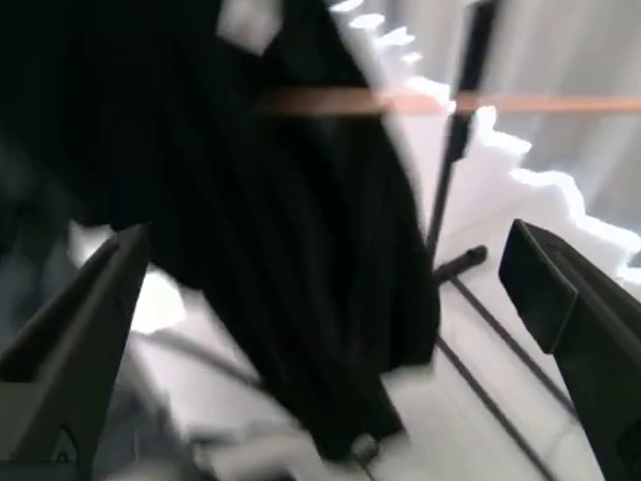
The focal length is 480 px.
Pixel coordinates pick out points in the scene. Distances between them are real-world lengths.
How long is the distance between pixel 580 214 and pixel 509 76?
1.609ft

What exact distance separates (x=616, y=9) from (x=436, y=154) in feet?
1.977

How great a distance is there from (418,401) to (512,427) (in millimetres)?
208

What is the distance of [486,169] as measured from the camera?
1.546 metres

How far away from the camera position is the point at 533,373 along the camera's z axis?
114.8cm

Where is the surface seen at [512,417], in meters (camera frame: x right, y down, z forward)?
(0.431, 0.400, 1.096)

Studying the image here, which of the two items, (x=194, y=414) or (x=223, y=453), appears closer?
(x=223, y=453)

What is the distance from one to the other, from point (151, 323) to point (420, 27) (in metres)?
1.441

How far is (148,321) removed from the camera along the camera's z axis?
1.286 metres

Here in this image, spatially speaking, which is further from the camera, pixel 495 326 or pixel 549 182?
pixel 549 182

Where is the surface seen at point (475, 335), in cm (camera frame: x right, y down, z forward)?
(38.5, 23.7, 121.7)

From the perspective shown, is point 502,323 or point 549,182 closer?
point 502,323

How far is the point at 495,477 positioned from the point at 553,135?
99.1cm

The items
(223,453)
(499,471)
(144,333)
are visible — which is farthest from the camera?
(144,333)

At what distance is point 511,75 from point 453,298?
2.507 feet

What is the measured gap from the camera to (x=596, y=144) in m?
1.382

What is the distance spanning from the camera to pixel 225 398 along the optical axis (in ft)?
3.755

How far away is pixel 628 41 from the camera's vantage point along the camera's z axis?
3.847 ft

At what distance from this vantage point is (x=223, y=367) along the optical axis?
1.195 metres

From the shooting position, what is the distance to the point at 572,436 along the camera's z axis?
1059 millimetres

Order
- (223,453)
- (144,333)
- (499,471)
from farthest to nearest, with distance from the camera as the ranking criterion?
(144,333) > (499,471) > (223,453)

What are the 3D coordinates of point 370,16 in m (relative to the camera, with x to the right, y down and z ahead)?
(0.210, -0.972, 2.099)

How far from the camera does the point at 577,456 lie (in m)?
1.037
